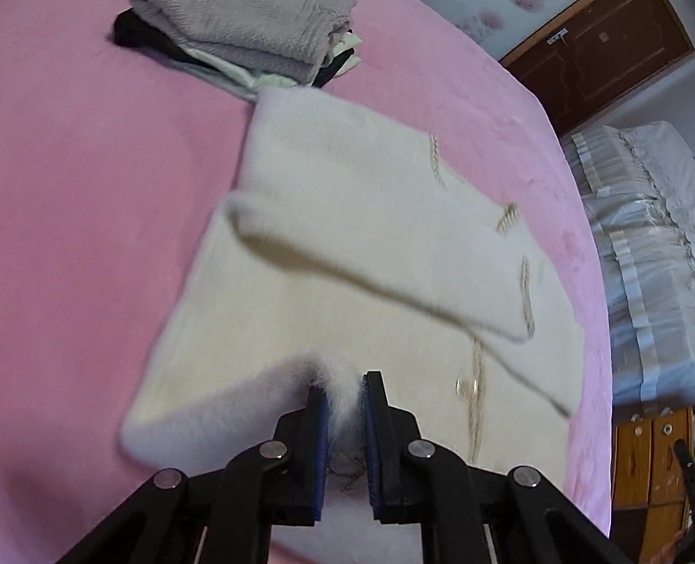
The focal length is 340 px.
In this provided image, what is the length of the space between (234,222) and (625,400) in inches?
59.00

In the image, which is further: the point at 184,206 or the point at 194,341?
the point at 184,206

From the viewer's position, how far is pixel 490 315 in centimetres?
37.8

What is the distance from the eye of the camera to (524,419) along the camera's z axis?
1.176ft

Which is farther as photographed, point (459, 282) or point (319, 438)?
point (459, 282)

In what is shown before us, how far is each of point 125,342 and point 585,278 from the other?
84.5 centimetres

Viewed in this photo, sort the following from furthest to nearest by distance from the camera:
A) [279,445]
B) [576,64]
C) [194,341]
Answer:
1. [576,64]
2. [194,341]
3. [279,445]

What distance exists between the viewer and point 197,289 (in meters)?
0.222

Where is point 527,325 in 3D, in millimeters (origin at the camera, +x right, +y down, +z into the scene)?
(246, 57, 422)

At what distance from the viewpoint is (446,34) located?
903 mm

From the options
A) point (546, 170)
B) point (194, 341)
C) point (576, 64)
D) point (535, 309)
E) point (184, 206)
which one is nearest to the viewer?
point (194, 341)

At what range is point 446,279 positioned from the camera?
35.4 centimetres

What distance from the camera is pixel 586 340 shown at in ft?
1.830

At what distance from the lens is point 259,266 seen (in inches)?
9.91

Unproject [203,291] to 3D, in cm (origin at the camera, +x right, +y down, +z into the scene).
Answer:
(-10.0, 0.6, 22.3)

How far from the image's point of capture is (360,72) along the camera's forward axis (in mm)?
473

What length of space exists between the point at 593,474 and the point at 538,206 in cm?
55.6

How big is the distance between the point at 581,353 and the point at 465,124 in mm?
481

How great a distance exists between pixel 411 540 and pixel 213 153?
1.117ft

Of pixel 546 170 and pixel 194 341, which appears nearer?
pixel 194 341

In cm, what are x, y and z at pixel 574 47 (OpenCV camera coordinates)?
(177.4, -185.4, 174.8)

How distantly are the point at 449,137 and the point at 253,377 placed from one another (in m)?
0.500

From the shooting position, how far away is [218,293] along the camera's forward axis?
227 mm
